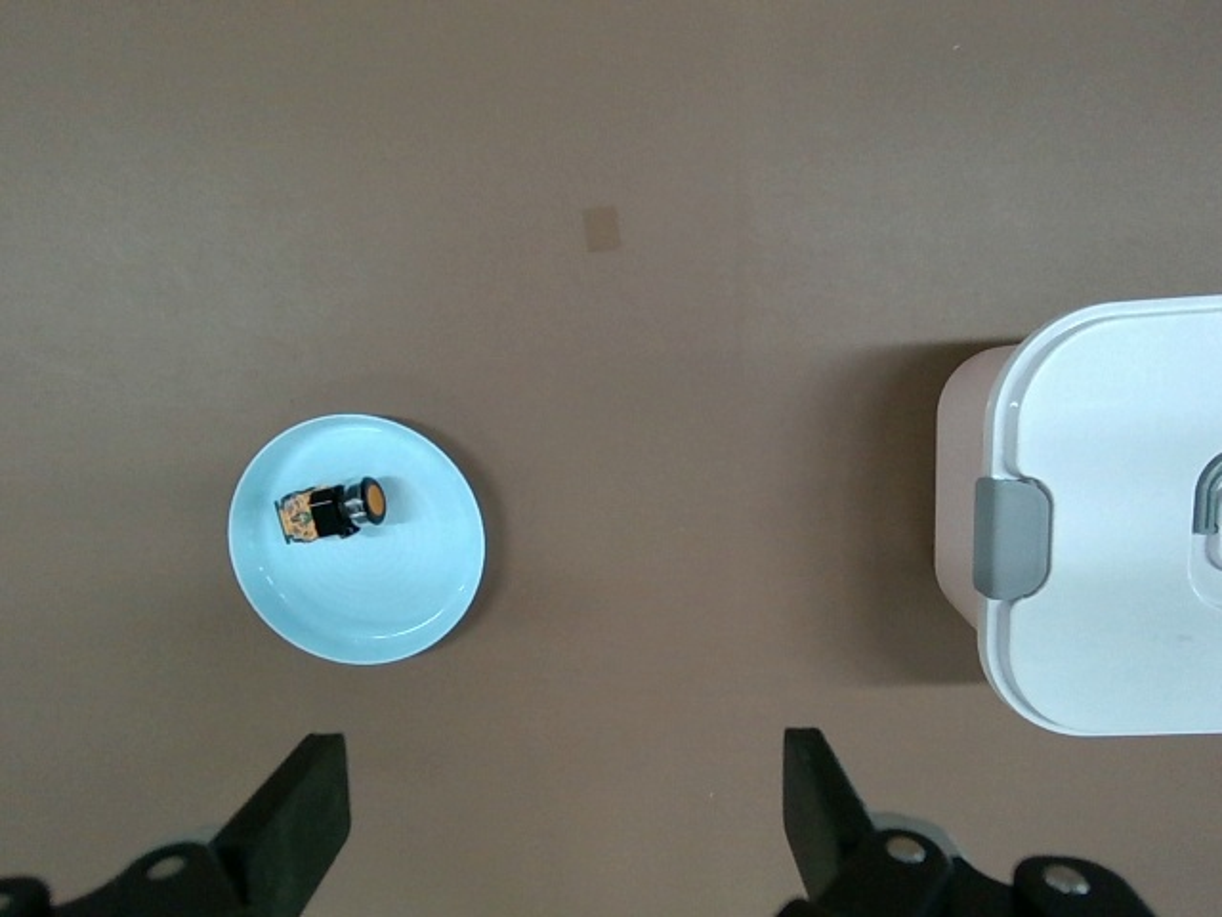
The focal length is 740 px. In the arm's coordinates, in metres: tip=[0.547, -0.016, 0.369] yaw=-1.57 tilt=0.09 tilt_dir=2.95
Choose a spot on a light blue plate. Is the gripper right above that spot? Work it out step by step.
Light blue plate: pixel (371, 597)
Going straight down, the gripper lands at: (611, 463)
Offset right in the picture ≈ -0.182 m
Offset up in the picture ≈ -0.099 m
Picture right, in the arm's axes = (cos(yaw), sin(yaw)) = (cos(-1.57), sin(-1.57)) = (0.001, -1.000)
Picture up, in the arm's axes = (-sin(yaw), cos(yaw)) = (1.000, 0.001)
Move = offset right × picture right + offset up × picture up = -0.182 × (0.001, -1.000) + (-0.099) × (1.000, 0.001) = (-0.099, 0.182) m
Goal = tip + move = (0.547, -0.016) + (-0.099, 0.182) = (0.448, 0.166) m
Length of the move = √((-0.099)² + 0.182²) = 0.207 m
Lined up (within 0.02 m)? 0.207 ≥ 0.02, so no
